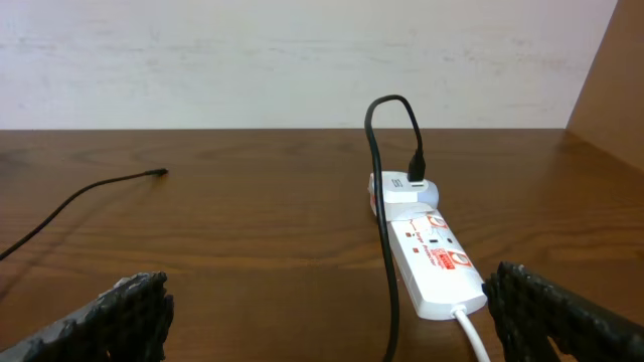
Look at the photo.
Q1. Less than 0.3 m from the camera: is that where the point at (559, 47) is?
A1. No.

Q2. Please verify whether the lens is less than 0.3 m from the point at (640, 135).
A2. No.

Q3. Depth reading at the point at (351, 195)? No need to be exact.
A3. Maybe 0.43 m.

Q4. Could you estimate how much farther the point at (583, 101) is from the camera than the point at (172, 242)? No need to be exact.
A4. It's 0.27 m deeper.

